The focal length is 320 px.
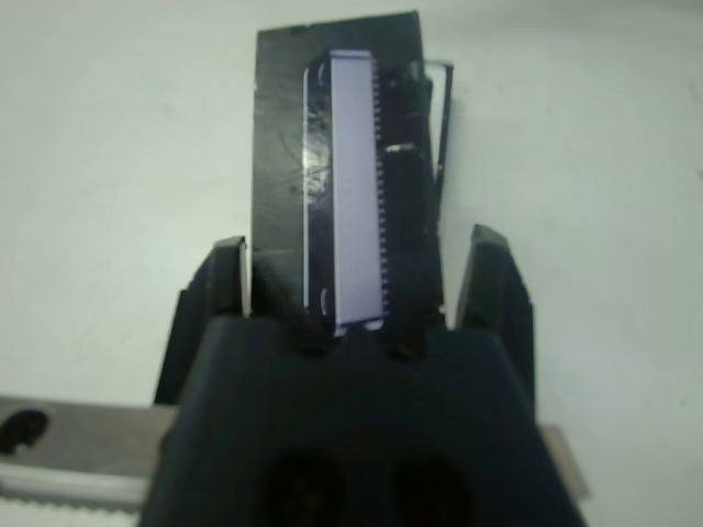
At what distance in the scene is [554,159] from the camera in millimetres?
181

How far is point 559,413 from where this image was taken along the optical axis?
13.4 centimetres

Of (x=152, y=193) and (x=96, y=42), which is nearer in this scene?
(x=152, y=193)

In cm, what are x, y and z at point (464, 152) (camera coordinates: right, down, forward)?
(7.7, -6.6, 19.0)

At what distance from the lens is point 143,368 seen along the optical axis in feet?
0.524

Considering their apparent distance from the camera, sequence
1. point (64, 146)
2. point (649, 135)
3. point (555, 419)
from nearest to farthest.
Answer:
point (555, 419), point (649, 135), point (64, 146)

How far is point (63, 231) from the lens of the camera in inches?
7.83

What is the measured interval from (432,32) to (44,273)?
30.3cm

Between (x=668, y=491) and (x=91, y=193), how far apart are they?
330mm

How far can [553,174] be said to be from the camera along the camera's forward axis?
0.178 m

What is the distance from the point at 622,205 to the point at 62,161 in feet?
1.133

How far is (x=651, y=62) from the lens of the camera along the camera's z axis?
203mm

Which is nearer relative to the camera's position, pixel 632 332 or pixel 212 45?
pixel 632 332

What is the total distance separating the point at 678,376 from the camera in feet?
0.440

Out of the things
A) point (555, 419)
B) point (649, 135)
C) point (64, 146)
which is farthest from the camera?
point (64, 146)

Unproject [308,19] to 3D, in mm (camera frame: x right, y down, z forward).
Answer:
(-19, -197, 258)

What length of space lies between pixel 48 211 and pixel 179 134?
0.317ft

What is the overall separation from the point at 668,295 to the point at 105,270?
0.945 feet

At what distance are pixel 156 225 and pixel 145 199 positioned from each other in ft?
0.075

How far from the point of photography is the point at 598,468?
0.126m

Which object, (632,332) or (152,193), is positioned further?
(152,193)

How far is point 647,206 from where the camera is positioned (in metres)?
0.164

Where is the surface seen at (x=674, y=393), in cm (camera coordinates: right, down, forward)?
(14.5, 5.4, 13.2)
